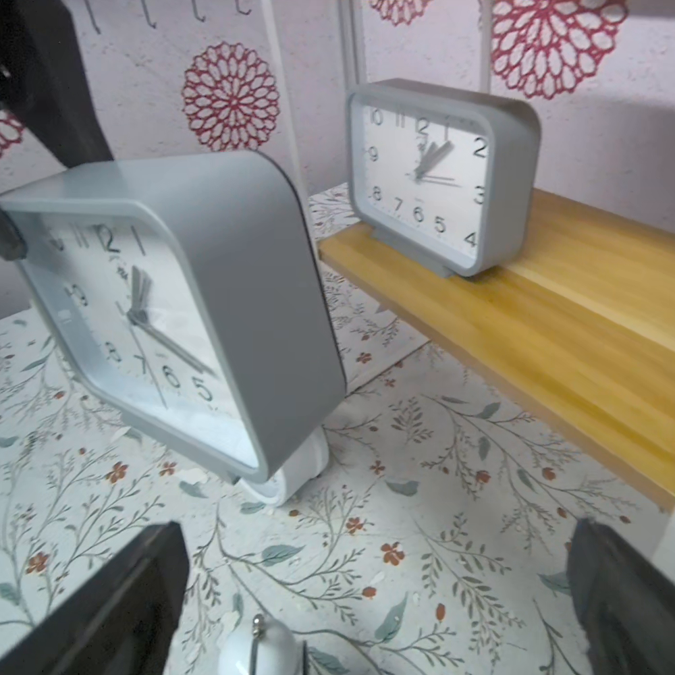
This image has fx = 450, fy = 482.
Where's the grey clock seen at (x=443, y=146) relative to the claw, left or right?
Easy: right.

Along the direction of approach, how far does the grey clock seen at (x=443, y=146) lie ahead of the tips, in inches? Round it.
I'd say 9 inches.

